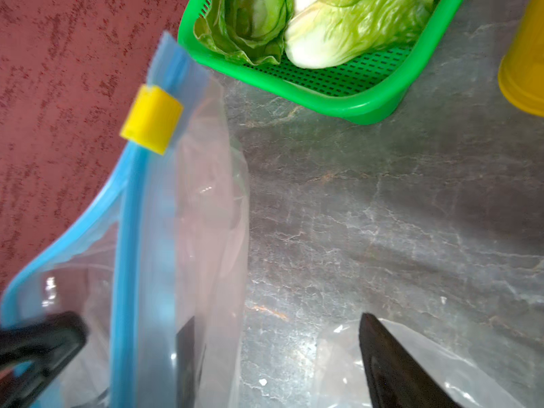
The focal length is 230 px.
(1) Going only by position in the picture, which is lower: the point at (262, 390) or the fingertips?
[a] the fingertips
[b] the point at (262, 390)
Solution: b
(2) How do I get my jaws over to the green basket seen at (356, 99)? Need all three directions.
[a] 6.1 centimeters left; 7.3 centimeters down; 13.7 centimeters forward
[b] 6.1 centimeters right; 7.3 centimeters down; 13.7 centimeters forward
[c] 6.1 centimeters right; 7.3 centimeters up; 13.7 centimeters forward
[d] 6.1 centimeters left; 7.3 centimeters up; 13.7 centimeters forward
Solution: c
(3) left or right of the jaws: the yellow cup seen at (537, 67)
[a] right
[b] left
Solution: a
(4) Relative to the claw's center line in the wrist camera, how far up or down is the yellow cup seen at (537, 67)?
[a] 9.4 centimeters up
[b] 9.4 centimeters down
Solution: a
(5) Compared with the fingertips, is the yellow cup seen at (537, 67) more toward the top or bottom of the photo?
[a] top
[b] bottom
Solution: a
